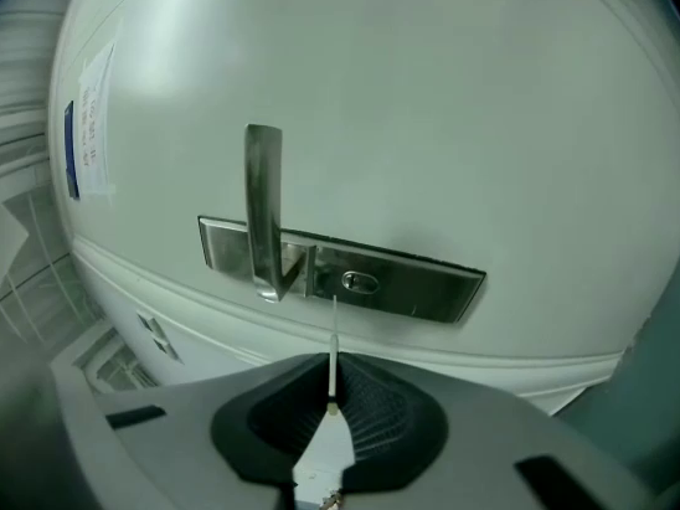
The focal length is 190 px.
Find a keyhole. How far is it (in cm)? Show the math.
Pixel: (360, 283)
Opposite edges: (341, 278), (378, 288)
Size in pixels = √((378 − 341)² + (288 − 278)²) = 38 px
Actual size ≈ 4.0 cm
Depth = focal length × actual size / size in pixels = 190 × 4.0 / 38 = 20.0 cm
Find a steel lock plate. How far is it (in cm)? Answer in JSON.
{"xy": [427, 290], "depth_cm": 18.5}
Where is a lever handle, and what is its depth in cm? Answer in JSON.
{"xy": [264, 201], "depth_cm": 10.2}
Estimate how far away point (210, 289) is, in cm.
25.7
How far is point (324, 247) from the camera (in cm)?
17.9
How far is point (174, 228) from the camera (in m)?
0.22
